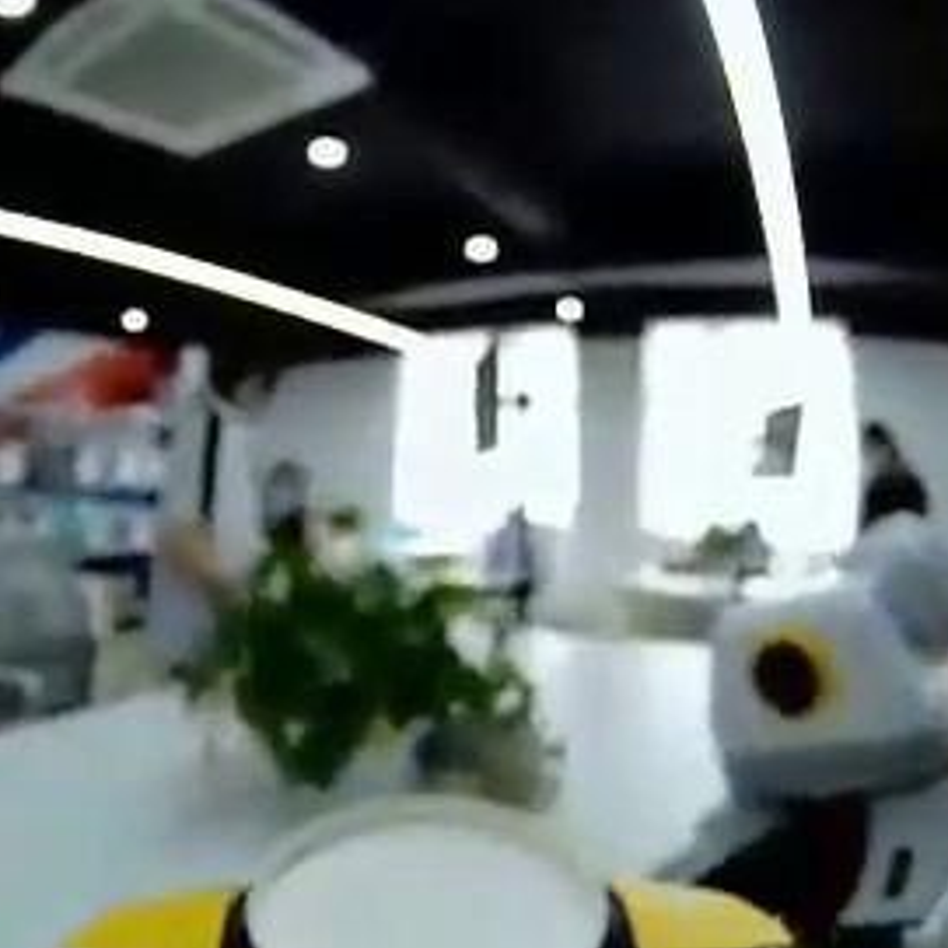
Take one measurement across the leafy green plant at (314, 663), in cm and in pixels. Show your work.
Actual size ≈ 29.2 cm
Edges: (224, 693), (467, 615)
Size in pixels = √((467 − 224)² + (693 − 615)²) = 255 px
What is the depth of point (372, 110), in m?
2.896
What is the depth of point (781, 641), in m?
0.200
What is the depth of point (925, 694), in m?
0.175
